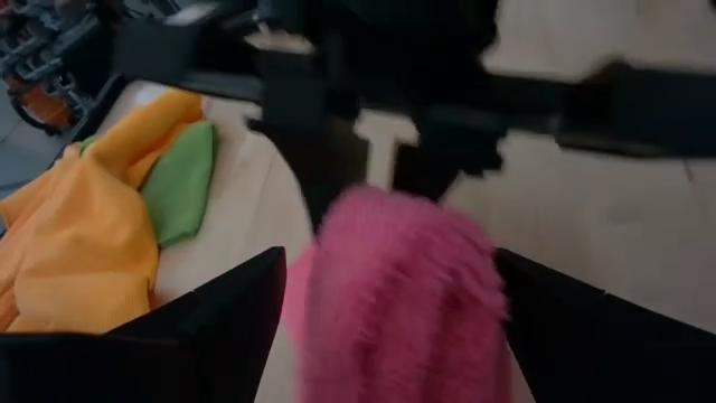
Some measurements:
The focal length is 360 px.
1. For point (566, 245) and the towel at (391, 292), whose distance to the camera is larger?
point (566, 245)
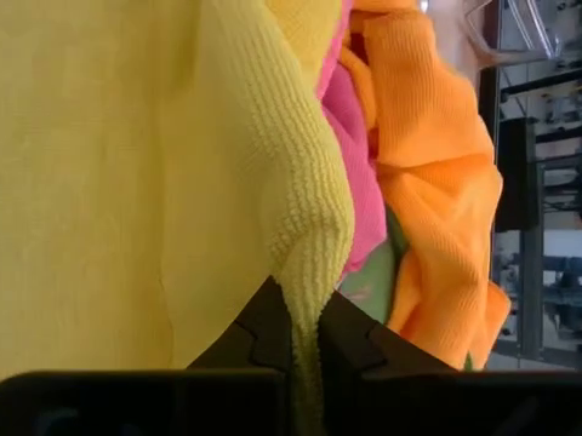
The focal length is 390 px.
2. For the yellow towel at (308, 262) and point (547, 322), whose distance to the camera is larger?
point (547, 322)
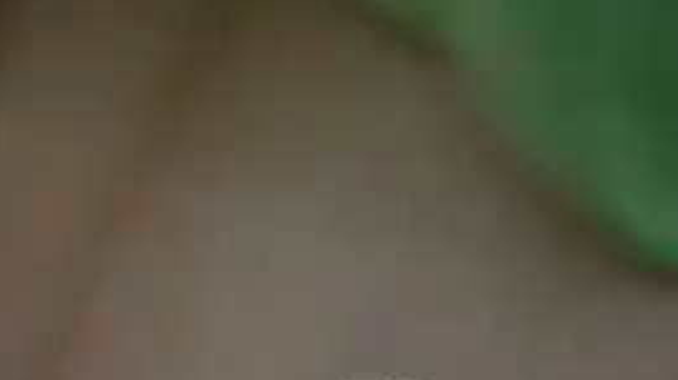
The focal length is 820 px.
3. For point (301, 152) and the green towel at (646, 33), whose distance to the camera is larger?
point (301, 152)
